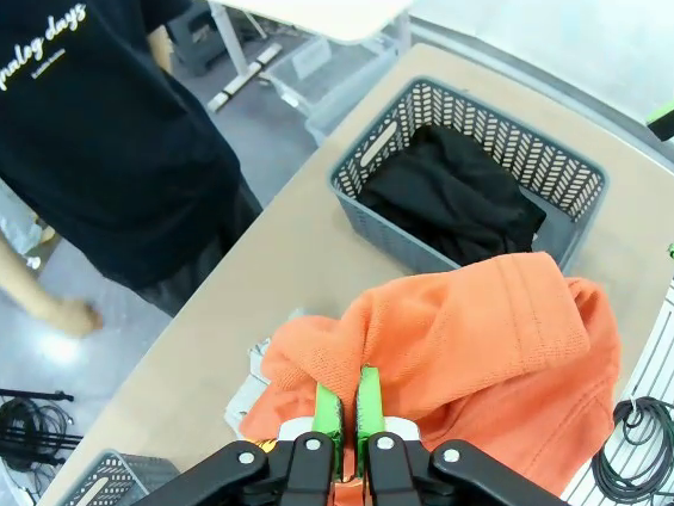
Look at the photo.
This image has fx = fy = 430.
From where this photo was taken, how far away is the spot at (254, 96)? 200.9 centimeters
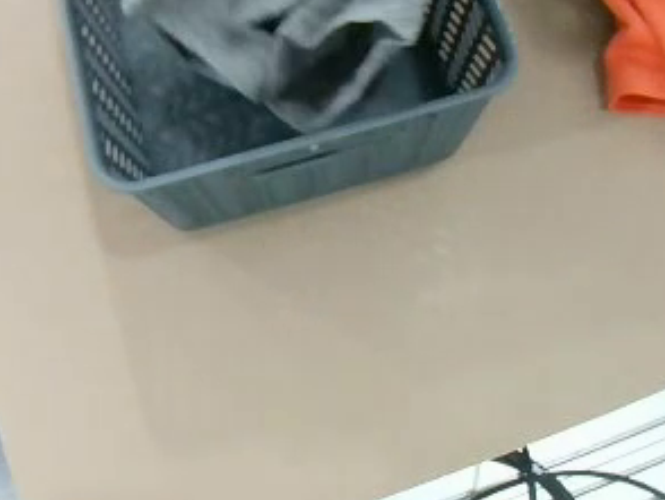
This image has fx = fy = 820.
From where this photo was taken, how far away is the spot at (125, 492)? 48.5 centimeters
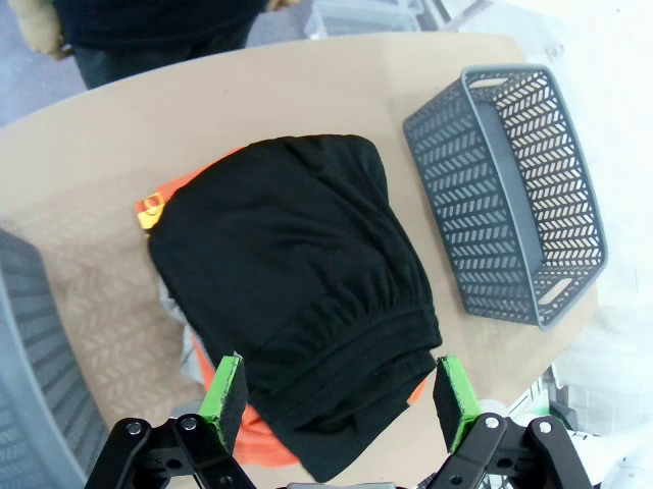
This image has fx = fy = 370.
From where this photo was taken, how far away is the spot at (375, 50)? 30.7 centimeters
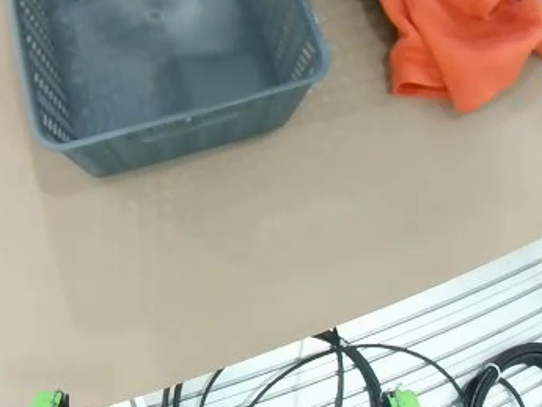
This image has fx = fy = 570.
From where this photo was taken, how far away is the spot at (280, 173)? 52.0 centimeters
